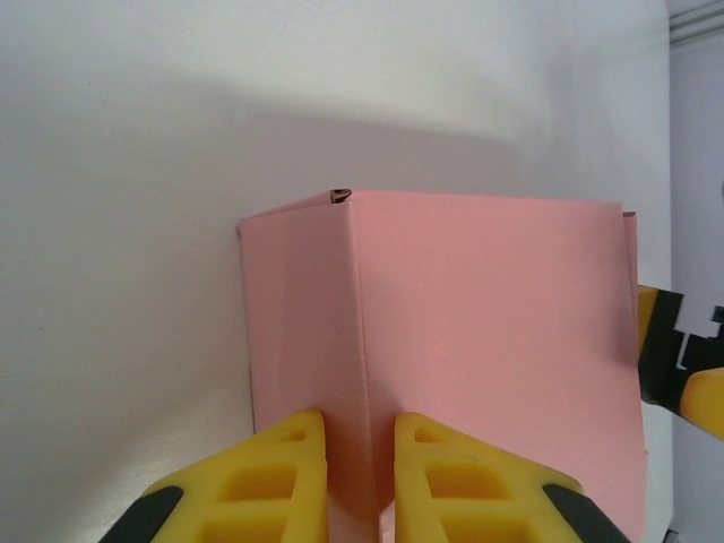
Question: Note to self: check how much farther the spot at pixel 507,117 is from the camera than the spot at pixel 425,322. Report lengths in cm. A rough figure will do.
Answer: 13cm.

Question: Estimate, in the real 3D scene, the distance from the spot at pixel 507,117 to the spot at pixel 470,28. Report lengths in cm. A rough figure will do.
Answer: 5cm.

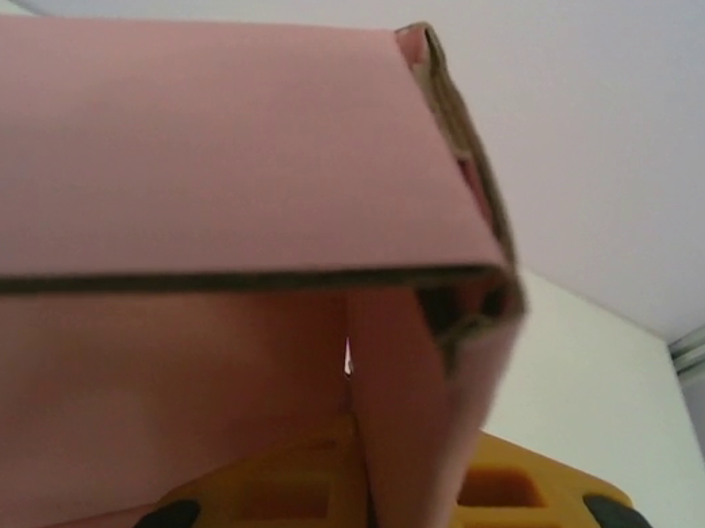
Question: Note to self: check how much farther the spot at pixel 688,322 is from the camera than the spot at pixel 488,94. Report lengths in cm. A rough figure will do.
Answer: 18cm.

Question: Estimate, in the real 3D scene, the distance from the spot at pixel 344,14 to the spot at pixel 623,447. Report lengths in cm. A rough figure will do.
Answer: 47cm.

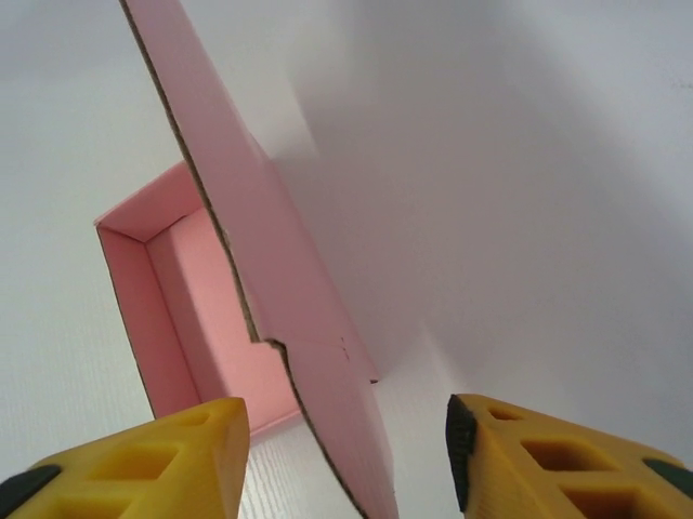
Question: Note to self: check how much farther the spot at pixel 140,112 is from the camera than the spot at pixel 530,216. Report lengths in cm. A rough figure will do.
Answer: 8cm.

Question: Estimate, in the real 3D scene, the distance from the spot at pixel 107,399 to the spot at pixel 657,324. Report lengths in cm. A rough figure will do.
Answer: 29cm.

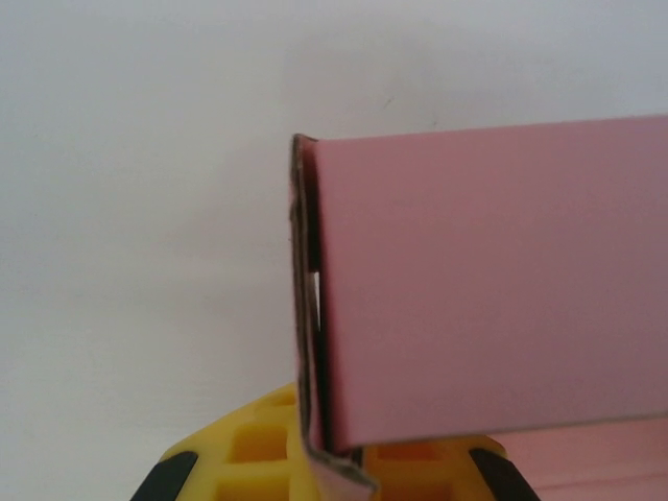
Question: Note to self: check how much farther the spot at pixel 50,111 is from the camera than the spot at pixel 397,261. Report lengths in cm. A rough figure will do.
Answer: 20cm.

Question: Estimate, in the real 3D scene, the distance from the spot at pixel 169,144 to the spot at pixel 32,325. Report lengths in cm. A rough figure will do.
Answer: 14cm.

